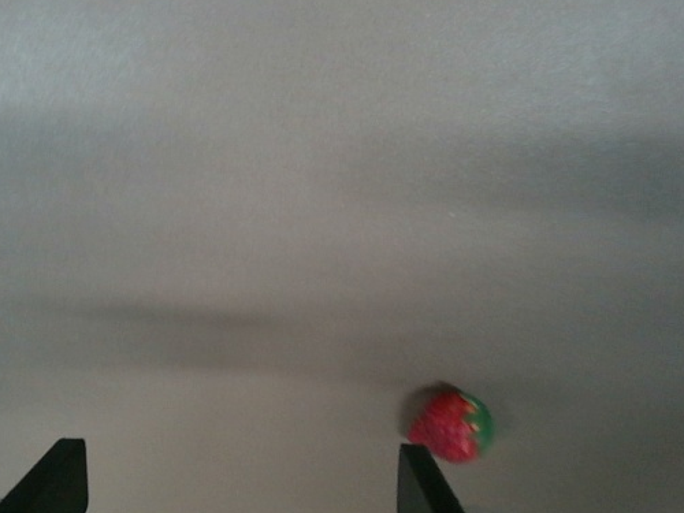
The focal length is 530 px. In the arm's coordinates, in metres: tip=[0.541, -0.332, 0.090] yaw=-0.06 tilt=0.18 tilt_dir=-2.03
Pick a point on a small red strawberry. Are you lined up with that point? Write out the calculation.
Small red strawberry: pixel (456, 427)
Spot straight below the gripper: (268, 351)
Error right in the picture ≈ 0.086 m
Error up in the picture ≈ -0.027 m
Picture right, in the arm's axes = (cos(yaw), sin(yaw)) = (cos(-0.06), sin(-0.06)) = (0.998, -0.060)
Picture up, in the arm's axes = (-sin(yaw), cos(yaw)) = (0.060, 0.998)
Move = error right × picture right + error up × picture up = 0.086 × (0.998, -0.060) + (-0.027) × (0.060, 0.998) = (0.084, -0.032) m
Goal = tip + move = (0.541, -0.332) + (0.084, -0.032) = (0.625, -0.364) m
Distance to move = √(0.084² + (-0.032)²) = 0.090 m
Lined up (within 0.02 m)? 0.090 ≥ 0.02, so no
